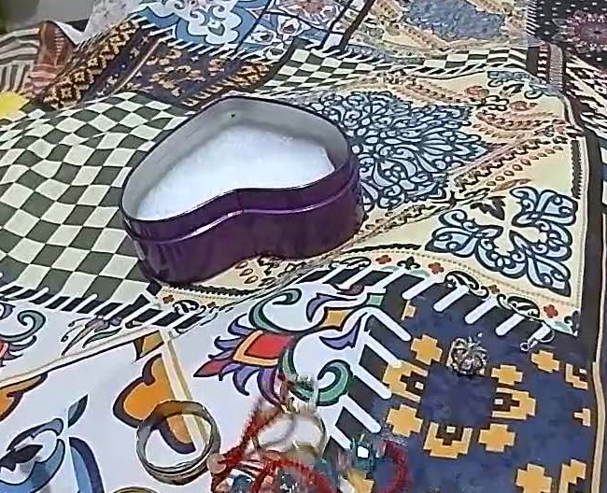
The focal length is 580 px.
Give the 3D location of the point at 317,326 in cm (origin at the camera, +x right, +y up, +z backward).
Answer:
(0.4, -2.4, -17.0)

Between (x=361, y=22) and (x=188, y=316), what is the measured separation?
0.425 meters

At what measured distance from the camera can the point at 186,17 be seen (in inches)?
20.26

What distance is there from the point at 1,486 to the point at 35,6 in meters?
1.787

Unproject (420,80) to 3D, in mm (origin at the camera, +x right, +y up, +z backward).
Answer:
(76, 113, -369)

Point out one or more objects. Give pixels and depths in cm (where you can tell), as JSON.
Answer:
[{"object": "small silver charm", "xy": [467, 355], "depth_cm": 16.0}, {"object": "silver ring", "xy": [175, 442]}]

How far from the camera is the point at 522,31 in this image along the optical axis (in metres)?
0.596

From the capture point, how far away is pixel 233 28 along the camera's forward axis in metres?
0.516

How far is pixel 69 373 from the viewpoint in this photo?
0.203 metres

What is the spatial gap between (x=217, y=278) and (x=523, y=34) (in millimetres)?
521

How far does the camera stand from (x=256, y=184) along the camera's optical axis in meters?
0.241

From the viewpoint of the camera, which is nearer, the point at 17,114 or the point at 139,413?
the point at 139,413

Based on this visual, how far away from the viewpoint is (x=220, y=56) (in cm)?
49.5

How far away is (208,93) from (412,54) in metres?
0.195

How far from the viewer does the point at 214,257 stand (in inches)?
9.29

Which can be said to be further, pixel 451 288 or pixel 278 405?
pixel 451 288

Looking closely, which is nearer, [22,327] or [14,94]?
[22,327]

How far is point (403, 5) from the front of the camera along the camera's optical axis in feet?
1.948
